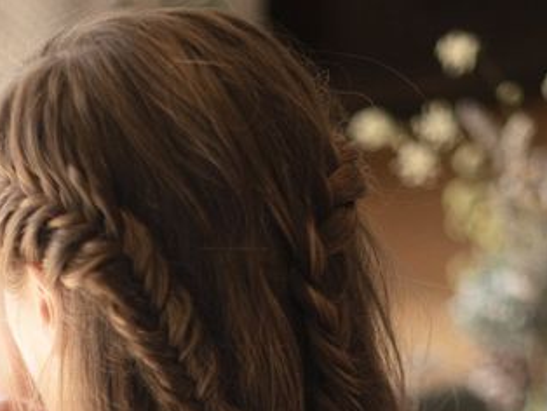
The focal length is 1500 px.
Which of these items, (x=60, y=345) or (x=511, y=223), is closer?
(x=60, y=345)

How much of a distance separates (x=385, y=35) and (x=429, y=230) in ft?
1.85

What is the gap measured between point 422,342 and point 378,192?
1.20m

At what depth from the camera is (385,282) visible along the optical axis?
0.78m

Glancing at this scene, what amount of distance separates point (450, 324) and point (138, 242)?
1664 millimetres

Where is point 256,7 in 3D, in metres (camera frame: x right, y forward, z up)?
(-0.03, 2.90, 0.38)

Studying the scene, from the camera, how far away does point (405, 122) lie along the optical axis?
3115mm

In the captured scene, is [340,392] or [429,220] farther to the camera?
[429,220]

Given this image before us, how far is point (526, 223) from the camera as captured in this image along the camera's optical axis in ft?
4.26

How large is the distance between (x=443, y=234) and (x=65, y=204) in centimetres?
198

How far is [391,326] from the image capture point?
2.56 feet

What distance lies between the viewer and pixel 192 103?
670mm

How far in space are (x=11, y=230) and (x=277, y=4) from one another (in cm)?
235

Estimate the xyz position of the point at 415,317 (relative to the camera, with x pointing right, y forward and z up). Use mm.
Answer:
(157, 1668, -124)

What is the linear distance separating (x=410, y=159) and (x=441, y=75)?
185 cm

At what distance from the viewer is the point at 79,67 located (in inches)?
26.5

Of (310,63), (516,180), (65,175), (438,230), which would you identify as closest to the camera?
(65,175)

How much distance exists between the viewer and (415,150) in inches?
48.3

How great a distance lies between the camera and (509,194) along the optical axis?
1.28 meters

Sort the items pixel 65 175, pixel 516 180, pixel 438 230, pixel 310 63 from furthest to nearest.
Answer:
pixel 438 230, pixel 516 180, pixel 310 63, pixel 65 175

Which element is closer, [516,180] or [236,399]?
[236,399]

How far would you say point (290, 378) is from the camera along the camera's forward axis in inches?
27.7

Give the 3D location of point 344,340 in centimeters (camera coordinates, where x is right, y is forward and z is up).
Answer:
(3, 72, -6)
